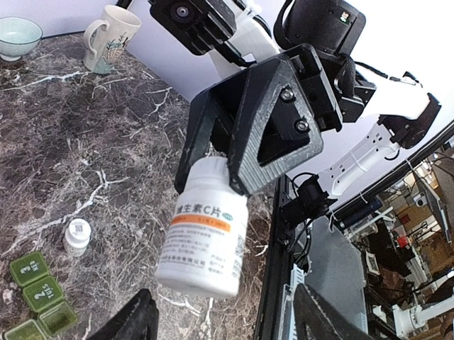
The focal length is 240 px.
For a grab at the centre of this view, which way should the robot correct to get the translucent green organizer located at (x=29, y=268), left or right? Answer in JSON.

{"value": "left"}

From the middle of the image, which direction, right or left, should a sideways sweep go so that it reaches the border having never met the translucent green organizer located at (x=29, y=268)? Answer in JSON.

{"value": "right"}

